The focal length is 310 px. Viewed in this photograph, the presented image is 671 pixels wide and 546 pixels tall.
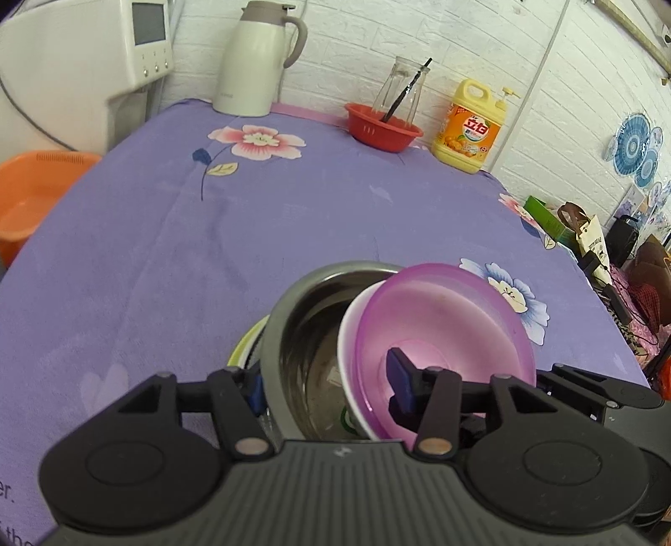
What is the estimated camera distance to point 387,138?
59.3cm

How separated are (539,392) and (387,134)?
0.599 m

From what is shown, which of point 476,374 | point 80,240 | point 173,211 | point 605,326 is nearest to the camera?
point 476,374

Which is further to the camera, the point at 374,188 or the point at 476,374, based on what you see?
the point at 374,188

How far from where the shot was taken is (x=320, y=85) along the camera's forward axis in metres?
0.652

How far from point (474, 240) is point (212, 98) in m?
0.643

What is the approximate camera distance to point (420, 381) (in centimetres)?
10.5

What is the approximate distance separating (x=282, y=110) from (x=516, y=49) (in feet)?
2.194

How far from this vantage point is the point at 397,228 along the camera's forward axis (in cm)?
38.0

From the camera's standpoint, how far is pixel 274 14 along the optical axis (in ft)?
1.415

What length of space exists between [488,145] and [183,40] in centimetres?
80.5

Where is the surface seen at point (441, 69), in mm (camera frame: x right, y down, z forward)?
(247, -537, 646)

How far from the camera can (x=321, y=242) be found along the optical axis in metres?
0.308

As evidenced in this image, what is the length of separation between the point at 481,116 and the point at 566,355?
0.595 metres

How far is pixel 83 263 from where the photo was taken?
19.0 centimetres

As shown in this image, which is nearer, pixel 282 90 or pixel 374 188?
pixel 374 188

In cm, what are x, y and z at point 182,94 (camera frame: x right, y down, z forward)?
(-40.0, -45.1, 58.9)

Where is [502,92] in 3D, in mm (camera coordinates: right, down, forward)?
(440, -525, 684)

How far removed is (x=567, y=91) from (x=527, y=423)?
1.108m

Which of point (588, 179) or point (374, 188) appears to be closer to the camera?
point (374, 188)

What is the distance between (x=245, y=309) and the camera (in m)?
0.221

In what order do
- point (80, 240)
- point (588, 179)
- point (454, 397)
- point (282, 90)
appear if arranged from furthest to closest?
point (588, 179) > point (282, 90) > point (80, 240) > point (454, 397)

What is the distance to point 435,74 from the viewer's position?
655 mm
